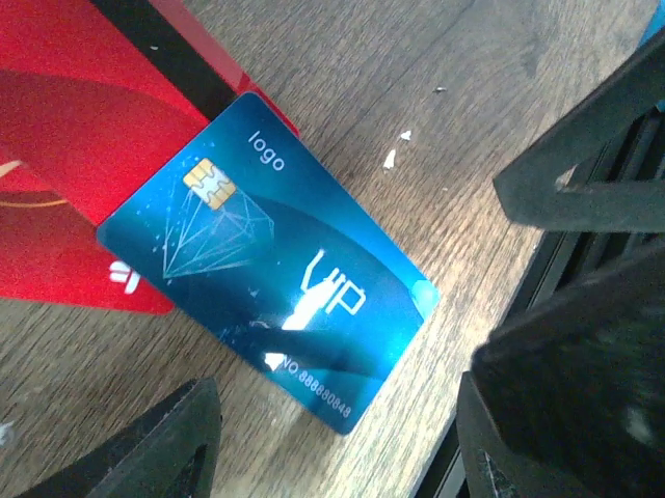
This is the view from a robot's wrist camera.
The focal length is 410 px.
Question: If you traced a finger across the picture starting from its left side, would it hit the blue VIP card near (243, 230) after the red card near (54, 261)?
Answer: yes

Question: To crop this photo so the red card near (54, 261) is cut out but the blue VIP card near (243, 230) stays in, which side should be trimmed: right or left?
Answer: left

